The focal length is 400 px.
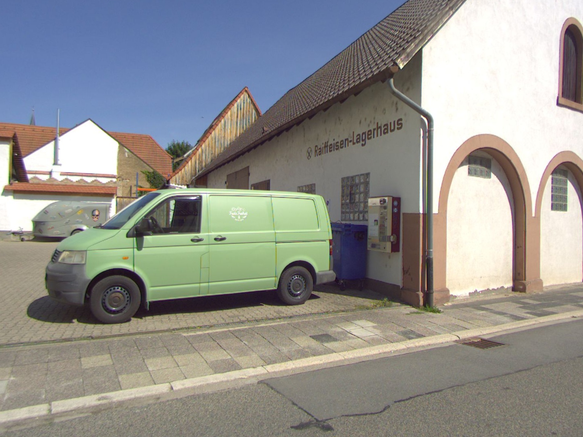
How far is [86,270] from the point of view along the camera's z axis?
5.32m

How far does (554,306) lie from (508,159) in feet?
10.2

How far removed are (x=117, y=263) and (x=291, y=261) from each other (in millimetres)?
2962

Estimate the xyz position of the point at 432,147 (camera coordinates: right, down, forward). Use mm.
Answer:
(2571, -1244, 7444)

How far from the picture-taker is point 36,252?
13672 millimetres

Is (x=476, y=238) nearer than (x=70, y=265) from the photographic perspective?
No

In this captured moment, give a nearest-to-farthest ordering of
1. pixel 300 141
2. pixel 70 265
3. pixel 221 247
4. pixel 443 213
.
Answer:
pixel 70 265
pixel 221 247
pixel 443 213
pixel 300 141

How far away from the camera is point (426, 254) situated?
7.19 m

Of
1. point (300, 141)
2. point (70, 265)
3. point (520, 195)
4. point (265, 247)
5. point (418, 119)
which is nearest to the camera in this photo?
point (70, 265)

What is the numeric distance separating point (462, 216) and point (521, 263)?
217 cm

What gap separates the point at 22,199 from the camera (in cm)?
2102

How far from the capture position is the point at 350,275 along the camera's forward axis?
848cm

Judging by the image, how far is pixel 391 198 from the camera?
7.64 metres

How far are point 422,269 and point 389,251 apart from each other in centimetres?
80

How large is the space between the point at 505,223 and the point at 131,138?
128ft

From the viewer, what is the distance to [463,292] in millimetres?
8382

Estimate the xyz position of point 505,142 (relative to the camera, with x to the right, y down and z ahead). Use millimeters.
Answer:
(4575, -1558, 8750)

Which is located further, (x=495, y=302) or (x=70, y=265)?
(x=495, y=302)

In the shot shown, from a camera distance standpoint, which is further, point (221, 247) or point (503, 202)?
point (503, 202)

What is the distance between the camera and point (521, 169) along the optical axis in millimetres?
9085

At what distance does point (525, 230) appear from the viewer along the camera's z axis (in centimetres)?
931

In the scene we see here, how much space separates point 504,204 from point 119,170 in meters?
34.9

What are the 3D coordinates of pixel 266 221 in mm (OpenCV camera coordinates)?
(-429, 53, 6739)
